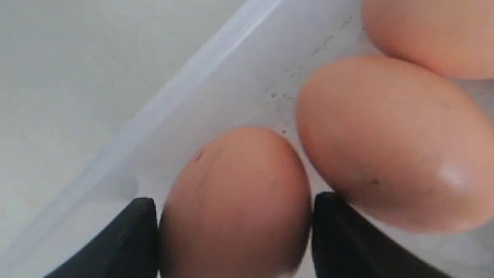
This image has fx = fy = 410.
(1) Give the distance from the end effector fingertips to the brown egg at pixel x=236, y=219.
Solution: 0.021 metres
